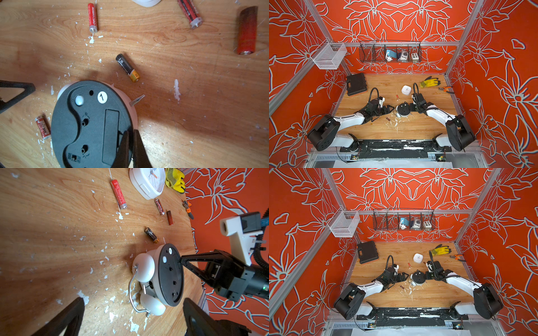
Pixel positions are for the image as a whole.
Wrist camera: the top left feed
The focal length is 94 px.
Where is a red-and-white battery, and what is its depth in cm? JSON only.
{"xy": [43, 126], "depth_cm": 20.1}
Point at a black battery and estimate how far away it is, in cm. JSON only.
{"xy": [127, 67], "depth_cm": 14.5}
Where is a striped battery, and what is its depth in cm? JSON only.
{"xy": [189, 12], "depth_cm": 12.4}
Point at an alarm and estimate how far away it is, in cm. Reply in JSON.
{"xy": [87, 123], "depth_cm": 11.0}
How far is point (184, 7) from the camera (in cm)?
12.7
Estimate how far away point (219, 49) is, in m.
0.121
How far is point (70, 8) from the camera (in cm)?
20.8
